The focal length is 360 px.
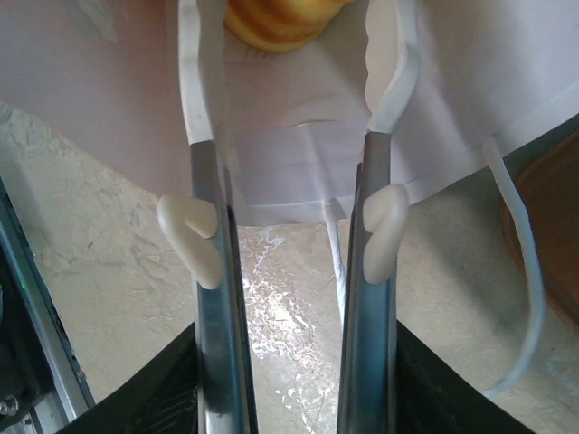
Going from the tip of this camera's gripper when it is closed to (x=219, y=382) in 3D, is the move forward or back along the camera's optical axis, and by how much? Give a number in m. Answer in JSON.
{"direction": "back", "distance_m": 0.019}

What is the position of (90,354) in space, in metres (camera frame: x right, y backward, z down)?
(-0.146, -0.256, 0.102)

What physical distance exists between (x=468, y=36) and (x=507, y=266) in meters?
0.110

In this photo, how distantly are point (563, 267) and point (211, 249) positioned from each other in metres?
0.151

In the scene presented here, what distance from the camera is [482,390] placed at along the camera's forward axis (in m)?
0.159

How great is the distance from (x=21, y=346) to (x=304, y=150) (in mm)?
273

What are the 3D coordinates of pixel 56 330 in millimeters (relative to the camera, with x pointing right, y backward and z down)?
(-184, -276, 91)

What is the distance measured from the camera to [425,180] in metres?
0.176

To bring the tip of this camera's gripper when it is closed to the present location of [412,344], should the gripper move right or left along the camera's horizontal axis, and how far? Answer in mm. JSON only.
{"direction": "right", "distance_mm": 26}

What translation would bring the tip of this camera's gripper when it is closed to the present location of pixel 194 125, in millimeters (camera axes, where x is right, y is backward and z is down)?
(-28, -1, -57)

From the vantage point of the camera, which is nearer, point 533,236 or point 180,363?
point 180,363

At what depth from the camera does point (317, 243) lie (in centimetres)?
19.6

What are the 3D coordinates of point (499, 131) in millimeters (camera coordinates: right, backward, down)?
(99, -165, -39)

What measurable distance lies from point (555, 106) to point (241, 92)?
15.5 centimetres

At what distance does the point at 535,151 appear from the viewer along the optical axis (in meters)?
0.158

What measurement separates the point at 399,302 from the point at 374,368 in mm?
108

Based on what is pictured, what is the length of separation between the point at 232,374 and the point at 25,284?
0.982ft

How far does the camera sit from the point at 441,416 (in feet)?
0.197

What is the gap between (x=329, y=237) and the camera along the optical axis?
0.193 m

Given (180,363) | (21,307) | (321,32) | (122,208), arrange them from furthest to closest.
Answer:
(21,307) → (122,208) → (321,32) → (180,363)

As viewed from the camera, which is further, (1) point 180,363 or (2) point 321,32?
(2) point 321,32

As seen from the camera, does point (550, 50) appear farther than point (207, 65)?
Yes

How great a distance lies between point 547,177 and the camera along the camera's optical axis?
153mm

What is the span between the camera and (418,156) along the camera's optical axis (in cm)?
17.8

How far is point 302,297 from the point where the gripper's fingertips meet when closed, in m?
0.102

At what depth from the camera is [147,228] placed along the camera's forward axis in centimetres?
24.5

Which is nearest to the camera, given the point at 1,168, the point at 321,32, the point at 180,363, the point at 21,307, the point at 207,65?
the point at 180,363
